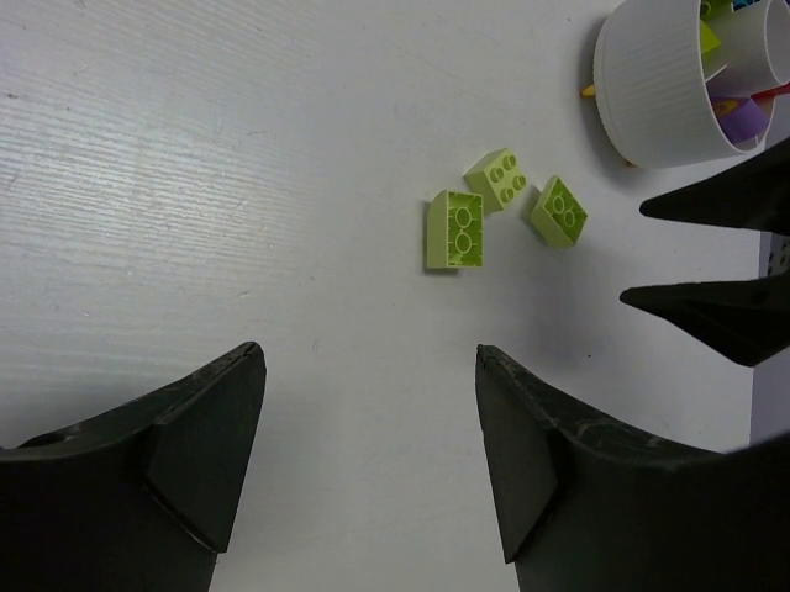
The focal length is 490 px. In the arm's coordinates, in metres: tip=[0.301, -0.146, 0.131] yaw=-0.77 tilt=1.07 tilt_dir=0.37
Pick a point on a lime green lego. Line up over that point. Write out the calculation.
Lime green lego: pixel (453, 246)
Where the gripper would land: (235, 339)
Offset right in the image: about 0.128 m
Offset up in the image: about 0.056 m
Image right, in the arm's axes = (cos(yaw), sin(yaw)) = (cos(-0.77), sin(-0.77)) = (0.718, -0.696)
Image up, in the arm's axes = (-sin(yaw), cos(yaw)) = (0.696, 0.718)
Move = offset right * image right + offset up * image up = 0.128 * (0.718, -0.696) + 0.056 * (0.696, 0.718) = (0.131, -0.049) m
New position = tip + move = (0.301, -0.146) + (0.131, -0.049) = (0.432, -0.195) m
Distance to move = sqrt(0.131^2 + (-0.049)^2) = 0.140 m
Lined up already (within 0.02 m)? 0.140 >= 0.02, so no
